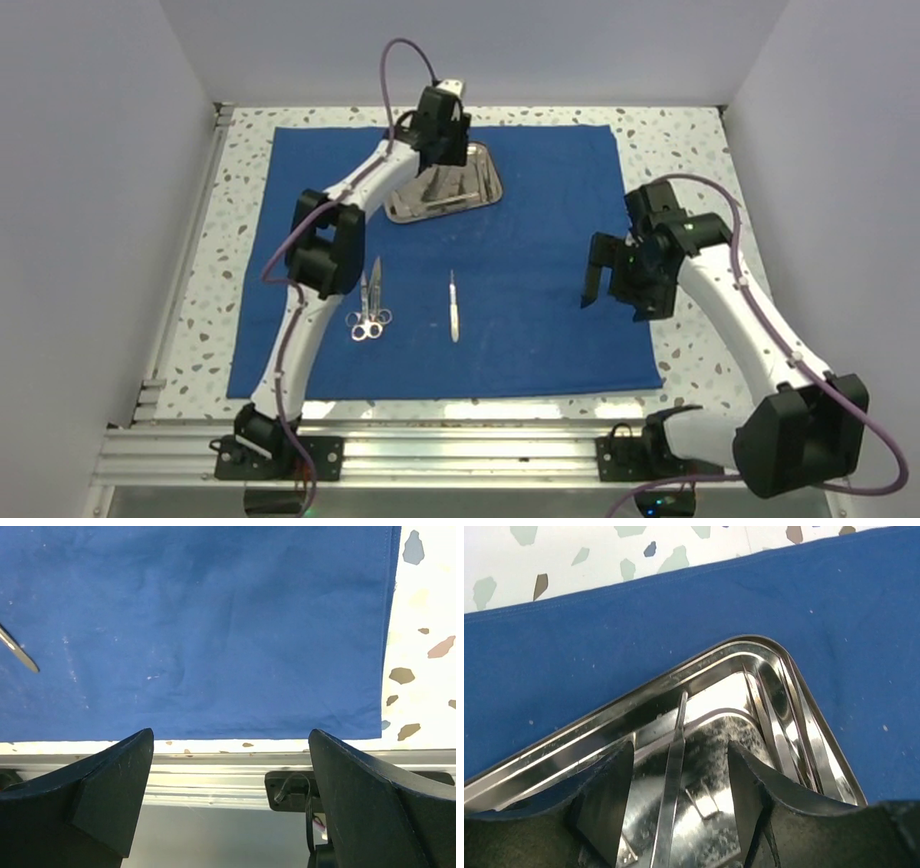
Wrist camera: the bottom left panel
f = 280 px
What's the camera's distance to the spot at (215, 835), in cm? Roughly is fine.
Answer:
45 cm
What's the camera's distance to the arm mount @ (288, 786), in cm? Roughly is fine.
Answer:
34 cm
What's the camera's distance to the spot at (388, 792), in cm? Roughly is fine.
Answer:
7 cm
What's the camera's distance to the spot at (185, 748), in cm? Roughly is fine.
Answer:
35 cm
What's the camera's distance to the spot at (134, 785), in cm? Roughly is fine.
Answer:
12 cm
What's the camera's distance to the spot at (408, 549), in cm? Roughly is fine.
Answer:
18 cm
